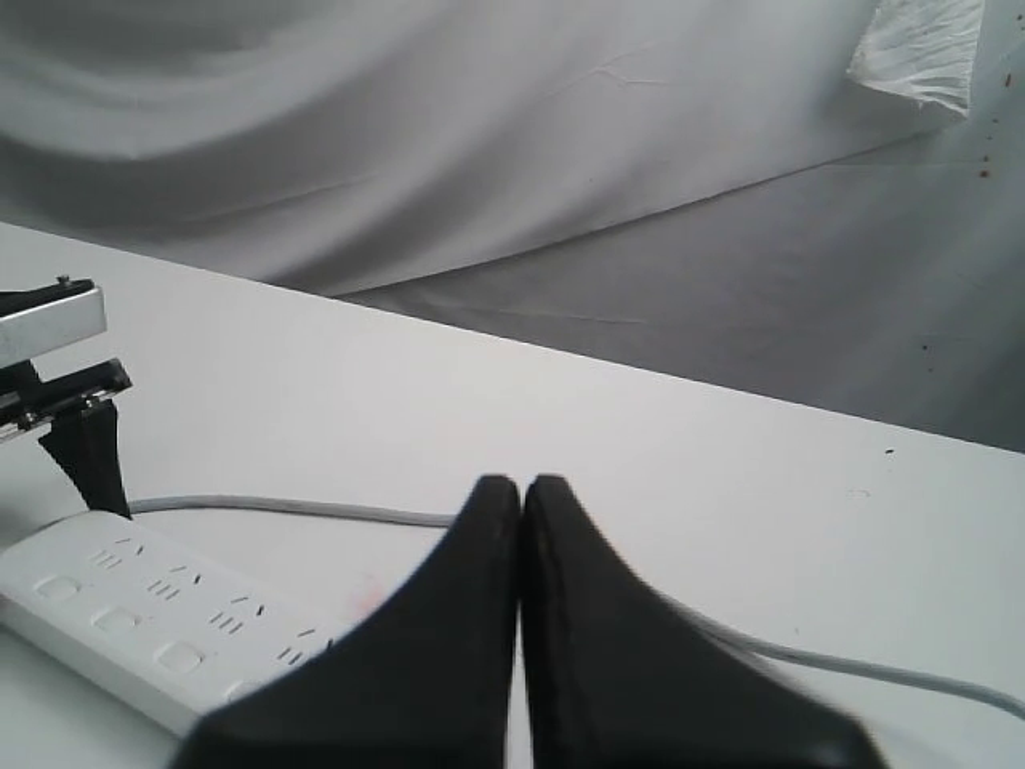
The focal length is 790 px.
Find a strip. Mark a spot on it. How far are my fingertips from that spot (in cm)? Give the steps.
Where the fingertips would meet: at (521, 572), depth ≈ 12.0 cm
Strip: at (144, 617), depth ≈ 36.3 cm
Ahead = object depth − fingertip depth = 36.3 − 12.0 = 24.3 cm
Right of the fingertips ≈ -16.8 cm
Down from the fingertips ≈ 8.8 cm
Total distance = √(ahead² + right² + down²) = √(24.3² + (-16.8)² + 8.8²) = 30.8 cm
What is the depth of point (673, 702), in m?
0.059
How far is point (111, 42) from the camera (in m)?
1.385
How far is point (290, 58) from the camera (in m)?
1.278
